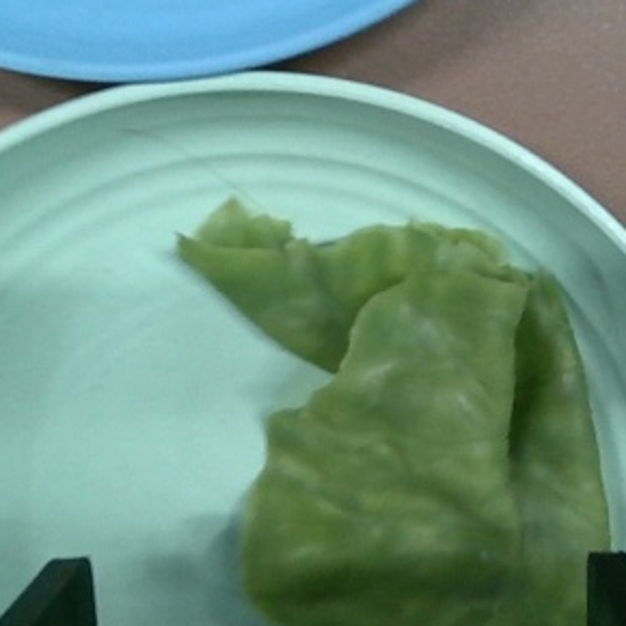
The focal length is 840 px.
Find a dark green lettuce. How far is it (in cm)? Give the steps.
Position in the image: (426, 495)
Edges: (245, 515), (597, 447)
Apparent size = √((597 − 245)² + (515 − 447)²) = 359 px
Physical size ≈ 8.0 cm
Distance = focal length × physical size / apparent size = 840 × 8.0 / 359 = 18.7 cm
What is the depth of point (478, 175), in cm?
17.6
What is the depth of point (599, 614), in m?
0.137
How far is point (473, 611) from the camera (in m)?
0.187
